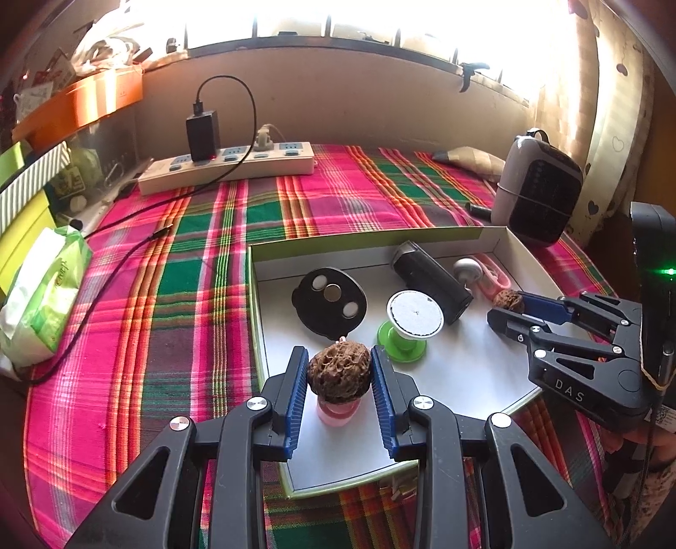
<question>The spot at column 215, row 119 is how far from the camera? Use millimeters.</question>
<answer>Approximately 271 mm.</answer>
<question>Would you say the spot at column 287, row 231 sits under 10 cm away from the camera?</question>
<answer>No.</answer>
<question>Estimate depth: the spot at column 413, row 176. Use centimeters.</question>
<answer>Approximately 36.1 cm.</answer>
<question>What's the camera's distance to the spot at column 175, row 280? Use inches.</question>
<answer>Approximately 7.1 in.</answer>
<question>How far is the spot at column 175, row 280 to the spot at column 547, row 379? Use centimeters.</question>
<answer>Approximately 26.0 cm.</answer>
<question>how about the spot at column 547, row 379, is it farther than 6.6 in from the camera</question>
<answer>No.</answer>
